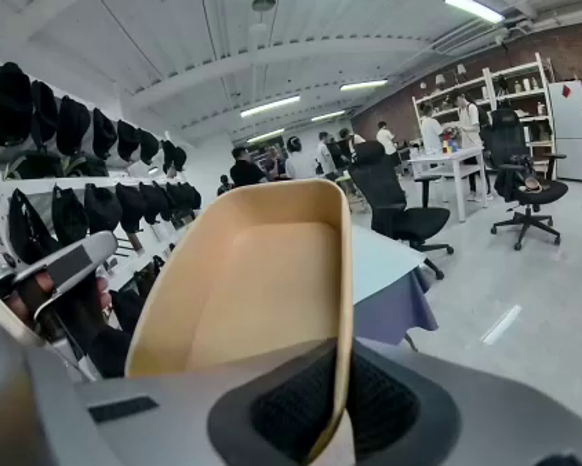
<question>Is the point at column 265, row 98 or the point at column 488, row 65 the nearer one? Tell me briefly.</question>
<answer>The point at column 488, row 65.</answer>
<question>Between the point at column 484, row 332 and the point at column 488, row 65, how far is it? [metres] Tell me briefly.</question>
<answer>4.46 m or so.</answer>
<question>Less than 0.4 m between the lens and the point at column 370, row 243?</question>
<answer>No.</answer>
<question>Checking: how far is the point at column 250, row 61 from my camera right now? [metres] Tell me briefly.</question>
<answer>2.51 m or so.</answer>
